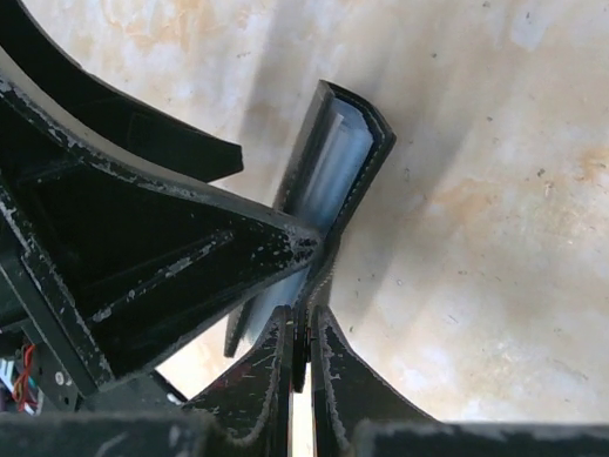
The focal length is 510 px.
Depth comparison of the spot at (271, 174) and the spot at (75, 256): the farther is the spot at (271, 174).
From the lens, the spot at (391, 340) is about 22.4 cm away.
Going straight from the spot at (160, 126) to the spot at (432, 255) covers 13.0 cm.
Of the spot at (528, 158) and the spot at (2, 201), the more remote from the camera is the spot at (528, 158).
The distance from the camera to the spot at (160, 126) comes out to 22.6 cm.
